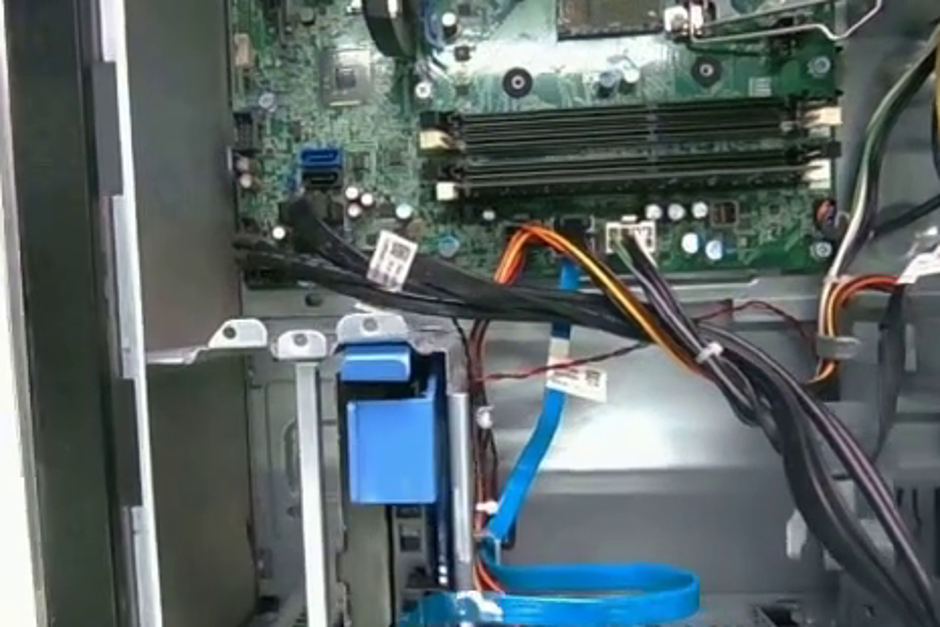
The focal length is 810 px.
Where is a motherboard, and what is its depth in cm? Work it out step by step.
Pixel: (470, 63)
Opposite edges: (233, 68), (839, 68)
Size in pixels = 839 − 233 = 606 px
Actual size ≈ 24.7 cm
Distance from the camera = focal length × actual size / size in pixels = 810 × 24.7 / 606 = 33.0 cm
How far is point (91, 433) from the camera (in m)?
0.193
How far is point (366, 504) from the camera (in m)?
0.208
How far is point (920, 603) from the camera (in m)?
0.218
